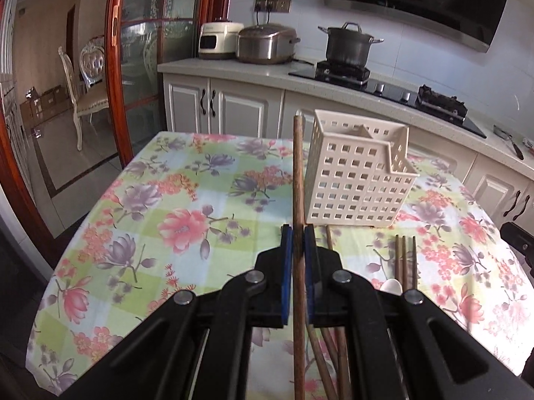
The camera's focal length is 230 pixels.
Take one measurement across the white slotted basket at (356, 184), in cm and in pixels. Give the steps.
Physical size: about 16.4 cm
Opposite edges: (354, 226), (370, 118)
Apparent size = sqrt((370 - 354)^2 + (226 - 118)^2) = 109 px
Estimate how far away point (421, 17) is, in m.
0.820
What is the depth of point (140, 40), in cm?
93.5
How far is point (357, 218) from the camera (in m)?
0.333
